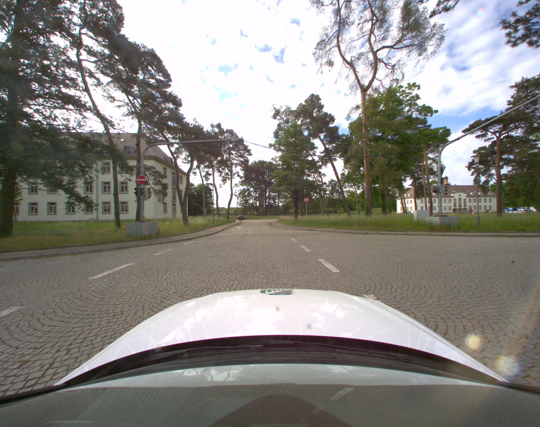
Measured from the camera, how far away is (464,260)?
20.3 ft

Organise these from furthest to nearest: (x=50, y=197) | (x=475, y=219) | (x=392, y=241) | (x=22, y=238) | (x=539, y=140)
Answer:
(x=50, y=197) > (x=539, y=140) > (x=475, y=219) > (x=22, y=238) > (x=392, y=241)

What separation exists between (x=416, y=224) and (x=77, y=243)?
22.3m

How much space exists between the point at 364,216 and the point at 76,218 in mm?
45909

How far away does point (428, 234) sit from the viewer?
13.9m

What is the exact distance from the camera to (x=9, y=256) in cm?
829

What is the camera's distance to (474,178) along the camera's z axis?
59.7 m

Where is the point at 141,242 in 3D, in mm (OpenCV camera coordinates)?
(-7825, 1770, 11919)

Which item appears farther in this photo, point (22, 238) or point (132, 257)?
point (22, 238)

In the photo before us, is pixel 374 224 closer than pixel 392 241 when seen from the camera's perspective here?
No

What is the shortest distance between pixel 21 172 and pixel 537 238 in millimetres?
27858

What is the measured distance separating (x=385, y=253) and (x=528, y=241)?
8.49 m

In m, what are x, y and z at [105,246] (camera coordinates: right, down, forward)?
(-8.77, 1.77, 10.53)

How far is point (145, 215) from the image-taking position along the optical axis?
36.0 m

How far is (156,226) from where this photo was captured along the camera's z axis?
1451 centimetres

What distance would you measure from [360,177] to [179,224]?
2412cm

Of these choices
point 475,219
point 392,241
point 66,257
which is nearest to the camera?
point 66,257

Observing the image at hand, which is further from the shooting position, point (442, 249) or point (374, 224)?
point (374, 224)

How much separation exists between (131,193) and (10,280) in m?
36.3

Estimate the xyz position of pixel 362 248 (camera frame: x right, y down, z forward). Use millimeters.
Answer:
(3755, 1514, 8543)

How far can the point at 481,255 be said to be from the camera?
6.87 meters

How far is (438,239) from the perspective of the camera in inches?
435

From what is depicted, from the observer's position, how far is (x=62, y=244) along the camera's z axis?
10563 millimetres
